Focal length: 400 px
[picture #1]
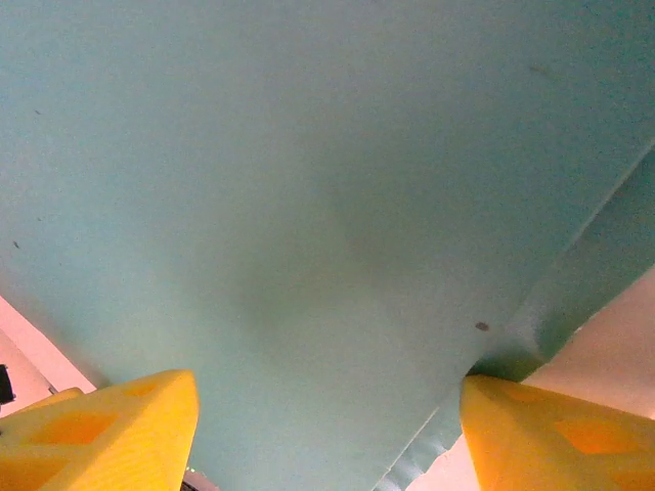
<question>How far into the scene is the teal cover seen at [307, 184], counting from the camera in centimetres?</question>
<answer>8.2</answer>
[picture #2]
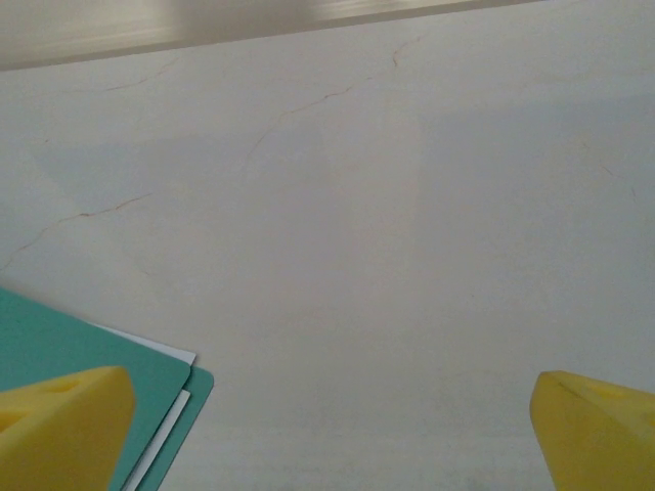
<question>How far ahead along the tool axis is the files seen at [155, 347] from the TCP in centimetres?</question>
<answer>7.9</answer>
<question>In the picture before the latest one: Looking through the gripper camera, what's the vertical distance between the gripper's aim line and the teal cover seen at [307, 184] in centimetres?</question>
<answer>up: 4.6</answer>
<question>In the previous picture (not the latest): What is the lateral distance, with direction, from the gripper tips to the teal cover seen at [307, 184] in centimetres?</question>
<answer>left: 0.5</answer>
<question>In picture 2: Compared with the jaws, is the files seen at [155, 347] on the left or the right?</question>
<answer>left</answer>
